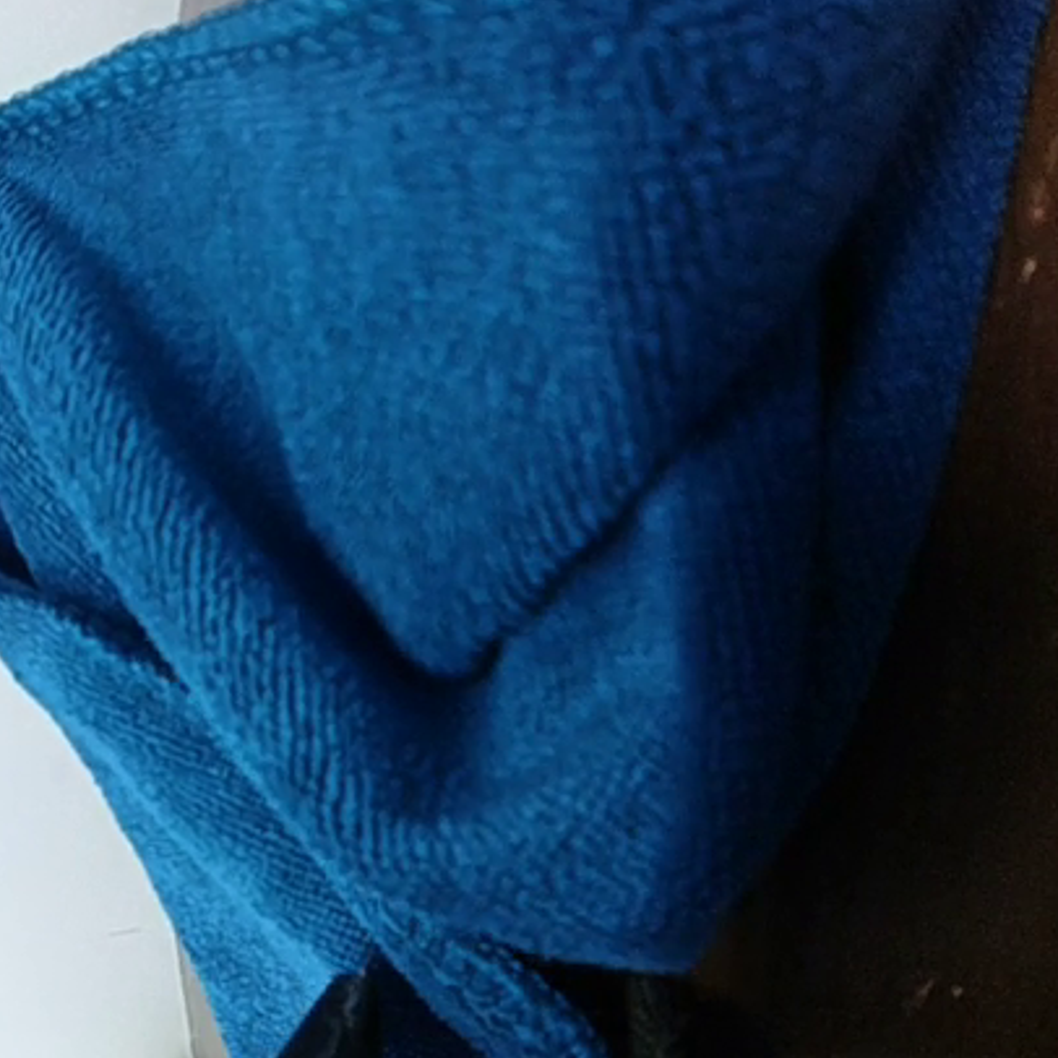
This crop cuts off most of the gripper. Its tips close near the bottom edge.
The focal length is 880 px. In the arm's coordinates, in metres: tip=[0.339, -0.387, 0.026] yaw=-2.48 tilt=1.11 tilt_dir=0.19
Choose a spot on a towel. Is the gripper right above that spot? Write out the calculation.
Towel: pixel (496, 381)
Spot straight below the gripper: (503, 1017)
Offset right in the picture ≈ 0.033 m
Offset up in the picture ≈ 0.065 m
Picture right, in the arm's axes = (cos(yaw), sin(yaw)) = (cos(-2.48), sin(-2.48)) = (-0.789, -0.614)
Picture up, in the arm's axes = (-sin(yaw), cos(yaw)) = (0.614, -0.789)
Move = offset right · picture right + offset up · picture up = 0.033 · (-0.789, -0.614) + 0.065 · (0.614, -0.789) = (0.014, -0.072) m
Goal = tip + move = (0.339, -0.387) + (0.014, -0.072) = (0.353, -0.459) m
Length of the move = √(0.014² + (-0.072)²) = 0.073 m
Lined up (within 0.02 m)? 0.073 ≥ 0.02, so no
